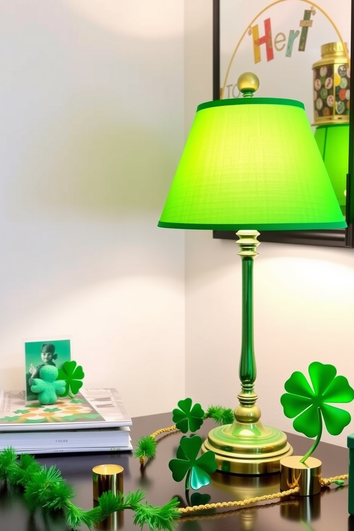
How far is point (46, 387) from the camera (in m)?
2.19
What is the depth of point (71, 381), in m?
2.25
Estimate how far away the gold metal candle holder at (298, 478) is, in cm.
185.6
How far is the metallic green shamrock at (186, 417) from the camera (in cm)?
208.4
